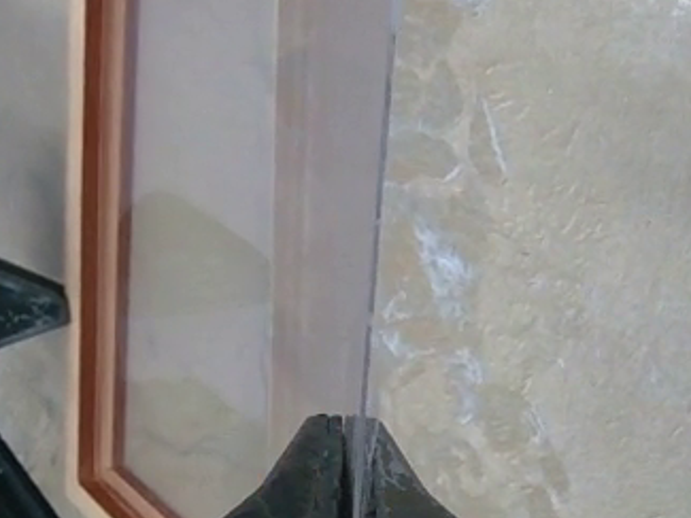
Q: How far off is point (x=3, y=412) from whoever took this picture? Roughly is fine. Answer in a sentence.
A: Looking through the camera, point (x=3, y=412) is about 20 in away.
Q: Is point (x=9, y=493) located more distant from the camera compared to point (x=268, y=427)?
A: Yep
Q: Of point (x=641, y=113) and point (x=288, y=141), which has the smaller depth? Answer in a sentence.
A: Weighing point (x=641, y=113) against point (x=288, y=141) for camera distance, the nearer is point (x=641, y=113).
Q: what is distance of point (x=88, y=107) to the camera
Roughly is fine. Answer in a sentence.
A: Point (x=88, y=107) appears at a camera distance of 14 in.
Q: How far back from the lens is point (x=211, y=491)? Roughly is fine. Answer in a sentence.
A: The scene depth at point (x=211, y=491) is 14 in.
